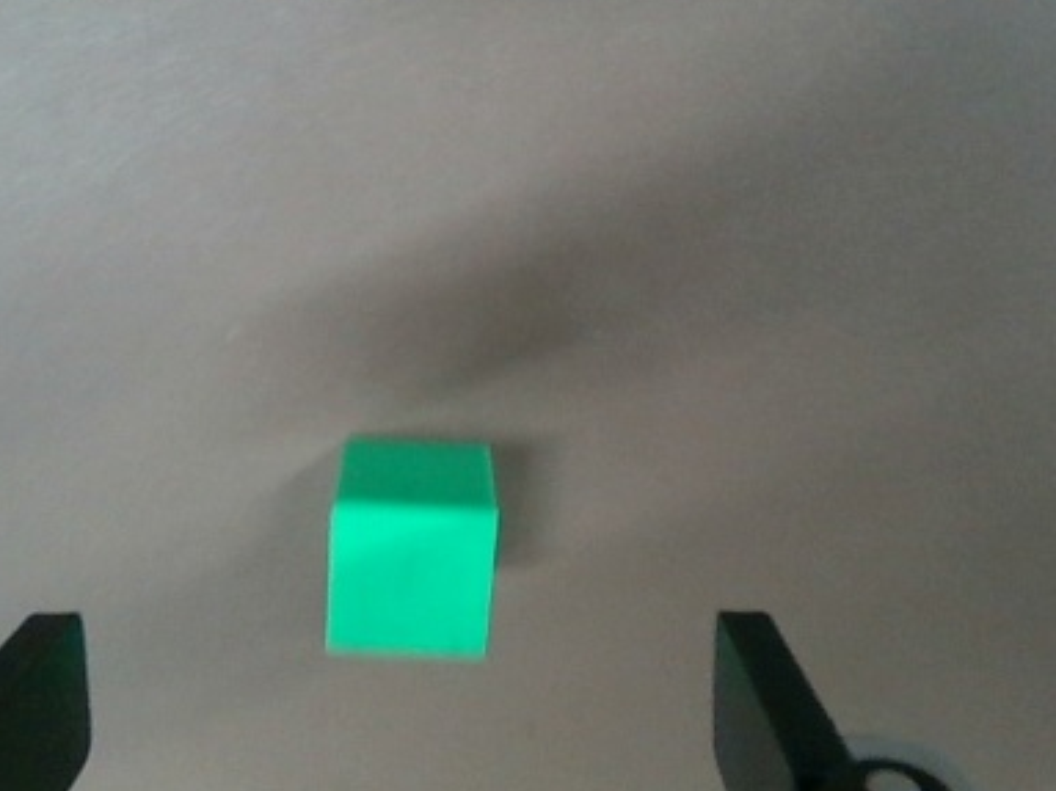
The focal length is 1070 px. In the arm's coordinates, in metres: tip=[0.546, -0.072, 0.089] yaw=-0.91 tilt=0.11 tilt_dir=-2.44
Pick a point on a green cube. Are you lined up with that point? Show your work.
Green cube: at (414, 514)
Going straight down, the gripper lands at: (419, 510)
Offset right in the image ≈ -0.001 m
Offset up in the image ≈ -0.001 m
Image right, in the arm's axes = (cos(yaw), sin(yaw)) = (cos(-0.91), sin(-0.91)) = (0.614, -0.790)
Image up, in the arm's axes = (-sin(yaw), cos(yaw)) = (0.790, 0.614)
Move = offset right × image right + offset up × image up = -0.001 × (0.614, -0.790) + (-0.001) × (0.790, 0.614) = (-0.001, 0.000) m
Goal = tip + move = (0.546, -0.072) + (-0.001, 0.000) = (0.545, -0.072) m
Distance to move = √((-0.001)² + 0.000²) = 0.001 m
Lined up (within 0.02 m)? 0.001 < 0.02, so yes
